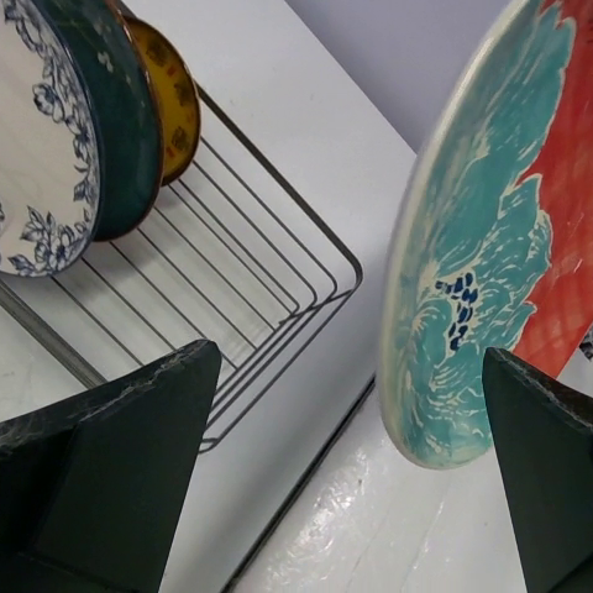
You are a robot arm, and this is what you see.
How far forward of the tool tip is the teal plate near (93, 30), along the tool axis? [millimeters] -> 225 mm forward.
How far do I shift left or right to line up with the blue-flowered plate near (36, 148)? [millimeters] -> About 216 mm to the left, I think.
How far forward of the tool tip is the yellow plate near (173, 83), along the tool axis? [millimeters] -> Looks like 339 mm.
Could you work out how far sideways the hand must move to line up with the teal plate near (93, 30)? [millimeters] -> 160 mm to the left to line up with the teal plate near (93, 30).
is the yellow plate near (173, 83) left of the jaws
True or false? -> true
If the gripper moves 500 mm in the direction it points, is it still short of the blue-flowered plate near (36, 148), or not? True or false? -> false
